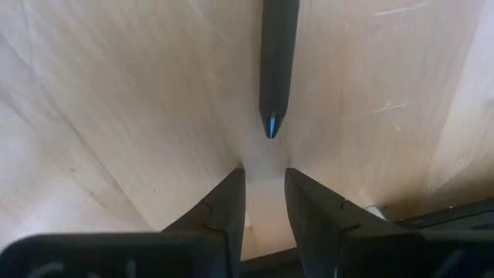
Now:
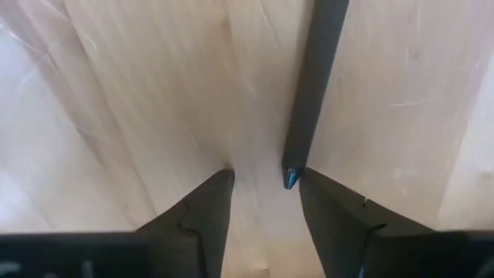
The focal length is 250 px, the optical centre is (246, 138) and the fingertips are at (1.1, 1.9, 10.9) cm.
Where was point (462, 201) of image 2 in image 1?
[463, 135]
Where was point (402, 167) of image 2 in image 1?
[393, 98]
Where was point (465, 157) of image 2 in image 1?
[467, 79]
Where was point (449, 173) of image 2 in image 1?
[450, 98]
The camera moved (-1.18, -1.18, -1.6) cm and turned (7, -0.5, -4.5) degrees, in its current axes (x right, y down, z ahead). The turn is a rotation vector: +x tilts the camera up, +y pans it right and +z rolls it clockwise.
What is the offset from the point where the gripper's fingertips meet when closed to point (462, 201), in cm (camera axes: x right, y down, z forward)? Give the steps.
Same point in image 1: (463, 135)
Lens distortion: small
Without the rotation = (463, 135) rotated by (-7, 0.5, 4.5) degrees = (467, 183)
Shift in y = 183 - 201 = -18 px
Pixels from centre = 183 - 138 = 45 px
Depth = (focal length * move down - pixels from centre * move ahead) / shift = (250 * (-1.18) - 45 * (-1.6)) / (-18) = (-295 - (-72)) / (-18) = -223 / (-18) = 12.4 cm
Right of the camera: about 10.9 cm
Down from the camera: about 3.1 cm
From the fingertips = (right, down, depth) - fingertips = (10.9, 3.1, 12.4) - (1.1, 1.9, 10.9) = (9.8, 1.2, 1.5) cm
Would closing now pinch that exact spot? no
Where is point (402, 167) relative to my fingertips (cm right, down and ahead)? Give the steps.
Same point in image 1: (393, 98)
Lens distortion: small
Without the rotation = (393, 98) rotated by (-7, 0.5, 4.5) degrees = (396, 140)
Shift in y = 140 - 167 = -27 px
Pixels from centre = 140 - 138 = 2 px
Depth = (focal length * move down - pixels from centre * move ahead) / shift = (250 * (-1.18) - 2 * (-1.6)) / (-27) = (-295 - (-3.2)) / (-27) = -291.8 / (-27) = 10.8 cm
Right of the camera = (x - centre x) * depth / focal length = (402 - 246) * 10.8 / 250 = 6.7 cm
Down from the camera = (y - centre y) * depth / focal length = (167 - 138) * 10.8 / 250 = 1.3 cm
From the fingertips = (right, down, depth) - fingertips = (6.7, 1.3, 10.8) - (1.1, 1.9, 10.9) = (5.6, -0.6, -0.1) cm
Would closing now pinch that exact spot? no
